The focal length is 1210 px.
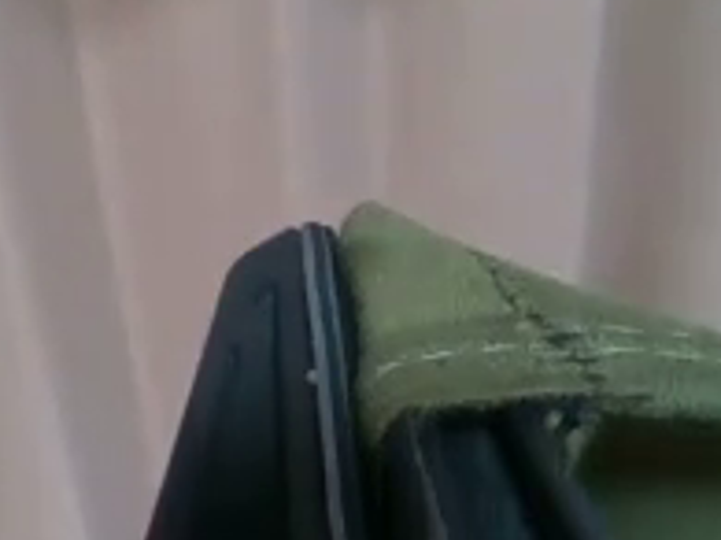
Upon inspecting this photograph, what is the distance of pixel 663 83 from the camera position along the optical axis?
0.882 meters

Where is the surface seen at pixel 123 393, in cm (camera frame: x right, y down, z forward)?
(-16.4, 8.4, 81.2)

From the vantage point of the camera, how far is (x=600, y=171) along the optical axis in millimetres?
895

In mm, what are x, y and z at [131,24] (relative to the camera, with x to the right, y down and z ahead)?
(-139, -146, 717)

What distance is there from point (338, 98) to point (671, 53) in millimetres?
247

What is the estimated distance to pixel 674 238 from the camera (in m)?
0.945

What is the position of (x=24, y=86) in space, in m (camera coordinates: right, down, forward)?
(-0.202, -0.108, 0.706)

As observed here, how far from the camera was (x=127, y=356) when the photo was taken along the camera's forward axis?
80.3cm

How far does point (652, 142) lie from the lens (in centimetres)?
90.1

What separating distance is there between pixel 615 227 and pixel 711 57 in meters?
0.136

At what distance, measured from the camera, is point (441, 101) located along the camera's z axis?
2.696ft

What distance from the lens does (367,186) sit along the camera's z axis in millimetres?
825

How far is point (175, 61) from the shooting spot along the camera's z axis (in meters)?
0.736

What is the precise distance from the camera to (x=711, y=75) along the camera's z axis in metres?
0.896
